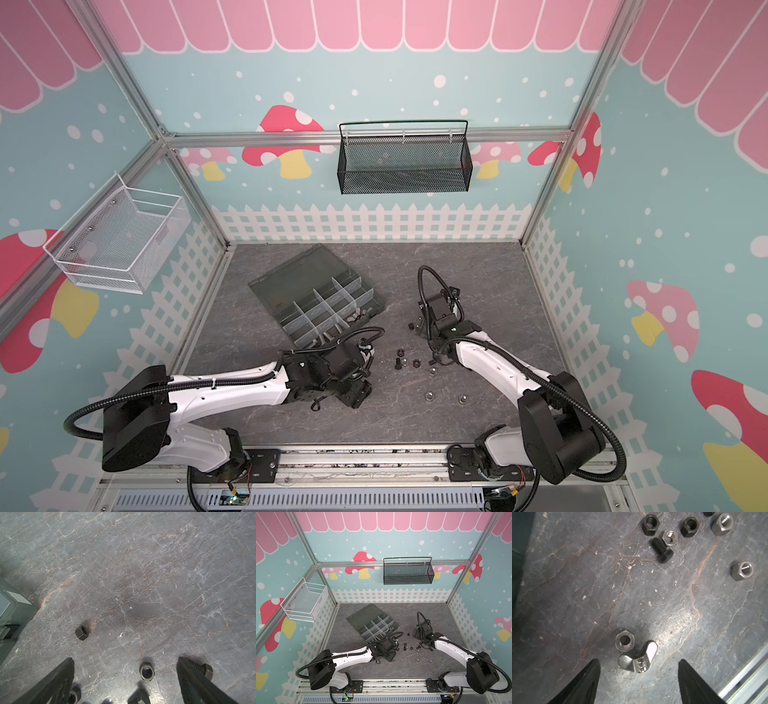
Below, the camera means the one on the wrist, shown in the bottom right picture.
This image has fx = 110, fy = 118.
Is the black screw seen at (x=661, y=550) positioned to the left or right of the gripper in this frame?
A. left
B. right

B.

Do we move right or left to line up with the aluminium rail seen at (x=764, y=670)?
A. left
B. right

B.

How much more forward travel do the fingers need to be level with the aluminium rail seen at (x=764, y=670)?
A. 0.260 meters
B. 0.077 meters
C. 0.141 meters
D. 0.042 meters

D.

